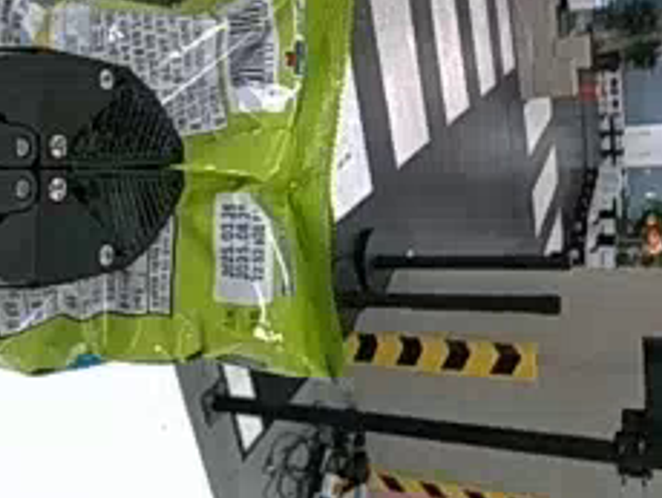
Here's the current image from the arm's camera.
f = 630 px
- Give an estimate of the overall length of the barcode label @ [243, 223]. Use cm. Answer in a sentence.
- It's 3.3 centimetres long.
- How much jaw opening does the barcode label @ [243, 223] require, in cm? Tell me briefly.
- Around 1.6 centimetres across.
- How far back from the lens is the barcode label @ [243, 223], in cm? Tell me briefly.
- Looks like 18.8 centimetres.
